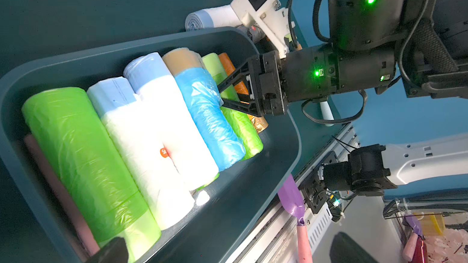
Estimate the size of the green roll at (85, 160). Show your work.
Physical size ≈ 14.3 cm
Opposite edges: (46, 90), (140, 257)
Size in pixels = √((140 − 46)² + (257 − 90)²) = 192 px
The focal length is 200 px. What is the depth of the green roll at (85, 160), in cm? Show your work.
Distance from the camera = focal length × physical size / size in pixels = 200 × 14.3 / 192 = 14.9 cm
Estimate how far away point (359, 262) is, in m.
0.074
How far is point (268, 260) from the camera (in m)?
0.344
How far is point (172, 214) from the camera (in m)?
0.192
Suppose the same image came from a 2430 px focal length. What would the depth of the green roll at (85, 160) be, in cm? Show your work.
Distance from the camera = focal length × physical size / size in pixels = 2430 × 14.3 / 192 = 181.0 cm
